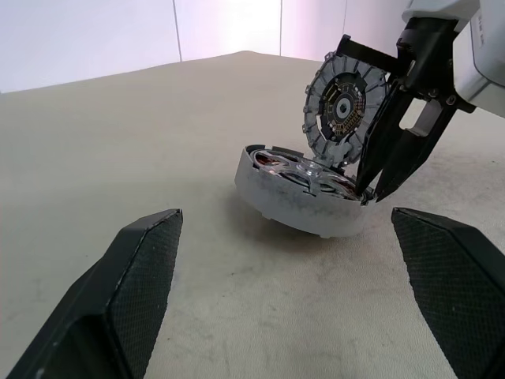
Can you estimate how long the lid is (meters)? 0.076
